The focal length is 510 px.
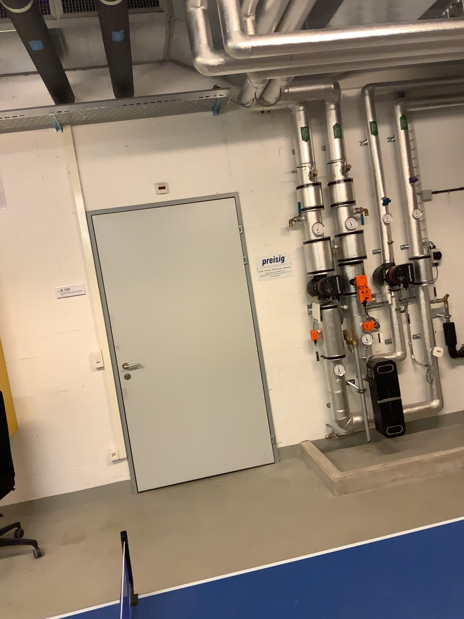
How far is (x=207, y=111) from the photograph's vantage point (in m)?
3.81

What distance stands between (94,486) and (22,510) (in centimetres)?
55

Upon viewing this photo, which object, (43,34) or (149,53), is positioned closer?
(43,34)

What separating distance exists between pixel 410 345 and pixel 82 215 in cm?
290

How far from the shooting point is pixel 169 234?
4055 mm

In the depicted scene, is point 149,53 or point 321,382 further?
point 321,382

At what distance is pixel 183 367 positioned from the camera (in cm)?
411

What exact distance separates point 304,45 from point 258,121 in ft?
5.05

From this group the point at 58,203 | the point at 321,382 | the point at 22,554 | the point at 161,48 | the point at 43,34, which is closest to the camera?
the point at 43,34

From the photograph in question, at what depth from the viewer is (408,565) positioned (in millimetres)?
1397

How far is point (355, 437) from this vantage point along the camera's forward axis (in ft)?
14.2

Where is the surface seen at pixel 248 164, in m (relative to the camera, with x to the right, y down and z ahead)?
(0.15, -1.12, 4.15)

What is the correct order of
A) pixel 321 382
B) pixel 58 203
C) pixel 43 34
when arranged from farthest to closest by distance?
pixel 321 382
pixel 58 203
pixel 43 34

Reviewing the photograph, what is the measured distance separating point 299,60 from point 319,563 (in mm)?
2443

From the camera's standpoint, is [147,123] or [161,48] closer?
[161,48]

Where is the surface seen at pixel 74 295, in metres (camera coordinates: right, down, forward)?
(-1.20, -0.06, 3.96)

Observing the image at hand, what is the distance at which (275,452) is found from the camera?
4270mm

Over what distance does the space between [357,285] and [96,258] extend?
2042 mm

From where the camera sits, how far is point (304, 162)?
4.15 m

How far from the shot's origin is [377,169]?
429cm

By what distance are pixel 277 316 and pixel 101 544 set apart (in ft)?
6.88

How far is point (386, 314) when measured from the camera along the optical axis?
170 inches

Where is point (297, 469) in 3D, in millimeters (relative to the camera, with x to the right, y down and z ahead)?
(520, 1304, 4031)
